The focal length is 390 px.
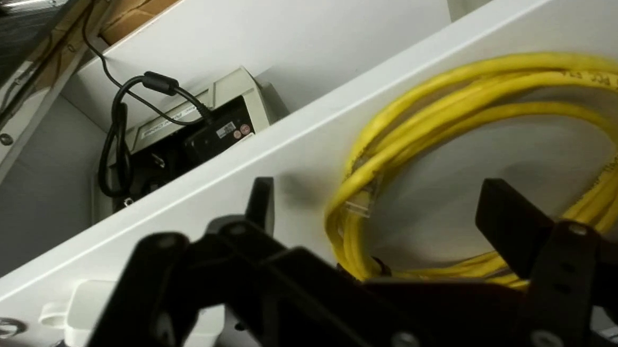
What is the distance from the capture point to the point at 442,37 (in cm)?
14.5

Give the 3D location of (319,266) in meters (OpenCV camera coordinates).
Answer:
(0.002, 0.022, 0.092)

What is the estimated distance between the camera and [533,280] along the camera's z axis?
8.8 cm

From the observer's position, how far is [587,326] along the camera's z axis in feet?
0.241

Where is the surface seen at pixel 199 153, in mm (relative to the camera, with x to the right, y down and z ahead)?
(-109, -20, 387)

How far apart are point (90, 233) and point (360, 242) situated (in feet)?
0.415

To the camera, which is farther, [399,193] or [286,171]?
[399,193]

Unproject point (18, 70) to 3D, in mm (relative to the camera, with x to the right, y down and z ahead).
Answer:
(-264, -94, 352)

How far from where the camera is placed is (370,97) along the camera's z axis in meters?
0.147

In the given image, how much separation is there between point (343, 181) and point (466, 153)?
5.8 cm

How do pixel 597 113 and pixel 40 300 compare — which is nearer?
pixel 597 113

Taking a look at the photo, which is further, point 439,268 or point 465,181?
point 439,268

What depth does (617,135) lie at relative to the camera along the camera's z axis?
0.161m

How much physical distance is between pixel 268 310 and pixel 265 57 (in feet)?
1.326

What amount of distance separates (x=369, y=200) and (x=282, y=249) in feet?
0.220

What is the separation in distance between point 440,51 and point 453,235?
0.110 m

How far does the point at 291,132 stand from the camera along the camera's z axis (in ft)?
0.515

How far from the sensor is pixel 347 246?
174mm

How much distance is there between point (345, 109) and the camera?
0.149 meters

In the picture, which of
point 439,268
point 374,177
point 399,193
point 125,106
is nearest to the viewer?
point 374,177

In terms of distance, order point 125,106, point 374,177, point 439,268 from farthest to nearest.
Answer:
point 125,106 → point 439,268 → point 374,177

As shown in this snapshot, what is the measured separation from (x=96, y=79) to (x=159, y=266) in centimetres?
42.5

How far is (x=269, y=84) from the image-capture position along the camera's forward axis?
0.480m
